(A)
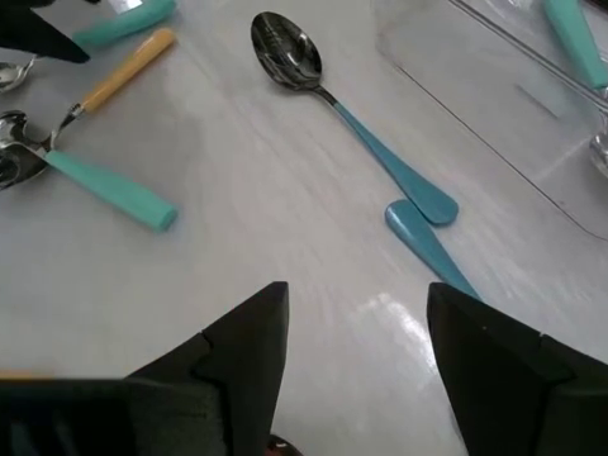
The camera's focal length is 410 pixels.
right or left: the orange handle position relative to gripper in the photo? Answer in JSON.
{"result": "left"}
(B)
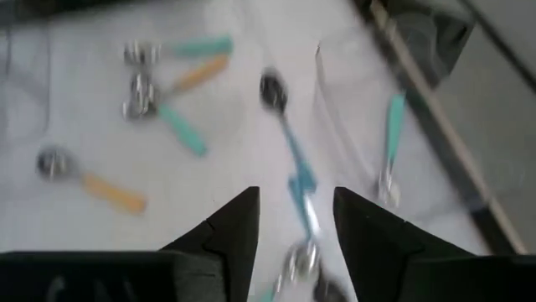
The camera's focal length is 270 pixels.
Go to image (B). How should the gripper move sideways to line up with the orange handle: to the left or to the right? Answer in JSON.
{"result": "left"}
